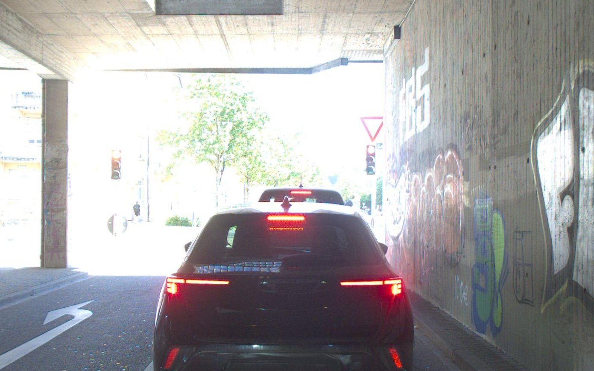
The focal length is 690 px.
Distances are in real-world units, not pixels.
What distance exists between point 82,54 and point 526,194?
11890 mm

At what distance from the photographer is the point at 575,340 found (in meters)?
5.26

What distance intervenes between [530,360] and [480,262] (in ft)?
5.92

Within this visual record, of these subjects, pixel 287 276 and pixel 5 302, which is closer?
pixel 287 276

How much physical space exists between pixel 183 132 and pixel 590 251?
53.6m

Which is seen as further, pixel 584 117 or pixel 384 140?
pixel 384 140

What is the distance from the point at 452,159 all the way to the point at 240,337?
19.3 ft

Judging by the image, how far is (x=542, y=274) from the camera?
6.01 metres

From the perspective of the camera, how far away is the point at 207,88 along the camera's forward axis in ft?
179

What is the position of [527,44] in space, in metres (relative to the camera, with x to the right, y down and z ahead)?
(2.16, -1.27, 6.46)

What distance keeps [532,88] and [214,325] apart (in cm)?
373

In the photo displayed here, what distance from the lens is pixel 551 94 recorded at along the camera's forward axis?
5859mm

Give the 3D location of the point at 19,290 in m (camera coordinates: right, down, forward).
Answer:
(-4.65, 1.67, 11.67)

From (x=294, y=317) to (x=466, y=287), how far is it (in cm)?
485

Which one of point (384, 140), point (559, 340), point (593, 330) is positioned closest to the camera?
point (593, 330)

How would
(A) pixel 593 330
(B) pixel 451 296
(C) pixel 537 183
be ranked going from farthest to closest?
1. (B) pixel 451 296
2. (C) pixel 537 183
3. (A) pixel 593 330

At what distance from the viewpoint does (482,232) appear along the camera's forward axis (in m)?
7.85

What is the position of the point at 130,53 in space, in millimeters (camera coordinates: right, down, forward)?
(-3729, -2813, 15670)

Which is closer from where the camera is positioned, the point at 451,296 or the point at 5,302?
the point at 451,296

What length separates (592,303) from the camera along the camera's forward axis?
5.02m

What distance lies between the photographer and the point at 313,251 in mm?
4401

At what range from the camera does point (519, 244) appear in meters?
6.62

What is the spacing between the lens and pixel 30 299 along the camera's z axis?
11.2 meters
